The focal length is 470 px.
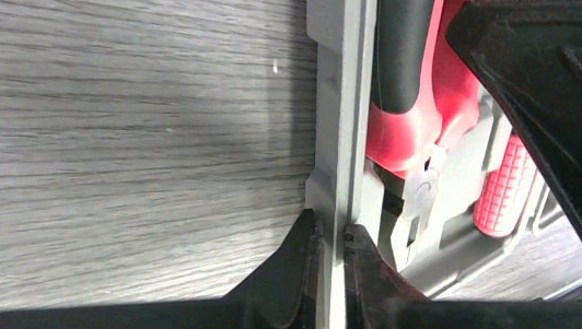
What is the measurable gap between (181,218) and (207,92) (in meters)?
0.038

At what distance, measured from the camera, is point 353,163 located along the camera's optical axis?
0.436 feet

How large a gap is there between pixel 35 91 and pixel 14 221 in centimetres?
3.2

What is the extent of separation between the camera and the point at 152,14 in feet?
0.357

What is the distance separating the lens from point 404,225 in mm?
162

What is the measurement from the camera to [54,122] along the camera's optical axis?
10.9 centimetres

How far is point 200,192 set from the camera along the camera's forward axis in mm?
139

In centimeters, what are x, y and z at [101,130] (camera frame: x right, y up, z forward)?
(-4.3, 0.8, 11.5)

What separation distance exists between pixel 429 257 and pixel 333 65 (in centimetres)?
12.6

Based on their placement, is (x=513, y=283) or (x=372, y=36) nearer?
(x=372, y=36)

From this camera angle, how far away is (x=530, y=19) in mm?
112

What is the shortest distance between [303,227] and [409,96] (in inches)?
1.79

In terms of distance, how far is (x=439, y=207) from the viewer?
0.592ft

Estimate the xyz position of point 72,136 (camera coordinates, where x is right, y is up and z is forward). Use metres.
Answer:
(-0.048, 0.006, 0.112)

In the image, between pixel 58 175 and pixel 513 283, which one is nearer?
pixel 58 175

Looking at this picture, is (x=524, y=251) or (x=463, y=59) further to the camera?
(x=524, y=251)

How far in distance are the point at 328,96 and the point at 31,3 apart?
0.069 meters

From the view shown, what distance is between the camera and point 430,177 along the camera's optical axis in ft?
0.508

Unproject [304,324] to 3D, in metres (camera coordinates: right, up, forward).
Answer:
(0.002, -0.027, 0.080)

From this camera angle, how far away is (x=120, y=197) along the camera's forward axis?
0.125m

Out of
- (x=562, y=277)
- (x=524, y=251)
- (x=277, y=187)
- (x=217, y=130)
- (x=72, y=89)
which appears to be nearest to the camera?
(x=72, y=89)

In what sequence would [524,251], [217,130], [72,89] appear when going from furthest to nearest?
[524,251], [217,130], [72,89]

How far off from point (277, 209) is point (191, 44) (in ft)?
0.207
